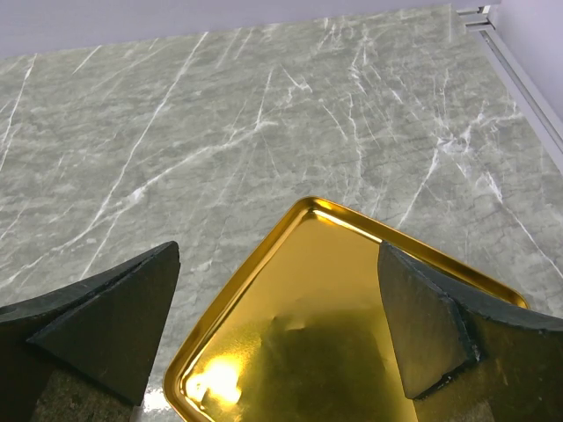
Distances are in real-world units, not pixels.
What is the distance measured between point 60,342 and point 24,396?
0.43 inches

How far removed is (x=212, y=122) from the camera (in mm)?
360

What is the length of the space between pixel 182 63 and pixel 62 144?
0.17 meters

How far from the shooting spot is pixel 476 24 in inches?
17.10

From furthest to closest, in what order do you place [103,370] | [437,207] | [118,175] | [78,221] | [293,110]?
[293,110]
[118,175]
[78,221]
[437,207]
[103,370]

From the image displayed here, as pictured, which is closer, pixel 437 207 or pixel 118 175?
pixel 437 207

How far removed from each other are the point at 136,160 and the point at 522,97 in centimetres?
38.9

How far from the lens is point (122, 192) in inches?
12.51

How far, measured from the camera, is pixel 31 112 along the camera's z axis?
400 mm

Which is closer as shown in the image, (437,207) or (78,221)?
(437,207)

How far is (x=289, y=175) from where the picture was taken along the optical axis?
311mm

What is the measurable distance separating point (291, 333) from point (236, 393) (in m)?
0.05

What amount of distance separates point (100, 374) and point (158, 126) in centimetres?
31.7

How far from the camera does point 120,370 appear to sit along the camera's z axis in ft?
0.33

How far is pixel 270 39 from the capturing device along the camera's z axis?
440mm

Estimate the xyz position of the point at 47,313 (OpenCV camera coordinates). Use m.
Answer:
(-0.052, 0.023, 0.074)

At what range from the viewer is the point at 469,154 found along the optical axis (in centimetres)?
30.6

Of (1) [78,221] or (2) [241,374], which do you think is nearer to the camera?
(2) [241,374]

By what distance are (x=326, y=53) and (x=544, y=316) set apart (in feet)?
1.30

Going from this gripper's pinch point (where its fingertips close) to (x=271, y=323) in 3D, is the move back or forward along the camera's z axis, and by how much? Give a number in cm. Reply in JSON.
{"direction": "forward", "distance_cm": 8.4}

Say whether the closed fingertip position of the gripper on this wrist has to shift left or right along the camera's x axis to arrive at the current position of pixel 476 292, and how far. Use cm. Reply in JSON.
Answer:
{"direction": "right", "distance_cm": 5.6}

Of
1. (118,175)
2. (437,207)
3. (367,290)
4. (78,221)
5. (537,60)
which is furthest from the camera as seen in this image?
(537,60)

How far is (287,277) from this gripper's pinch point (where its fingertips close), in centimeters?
10.6

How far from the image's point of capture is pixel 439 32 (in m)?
0.42

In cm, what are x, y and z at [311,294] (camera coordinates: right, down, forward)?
(1.7, 6.0, 24.2)

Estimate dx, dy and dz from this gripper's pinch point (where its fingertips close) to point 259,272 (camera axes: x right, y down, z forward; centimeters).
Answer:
(-1.6, 2.8, 10.5)

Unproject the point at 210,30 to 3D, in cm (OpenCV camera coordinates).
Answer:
(-10.5, -24.2, 46.5)
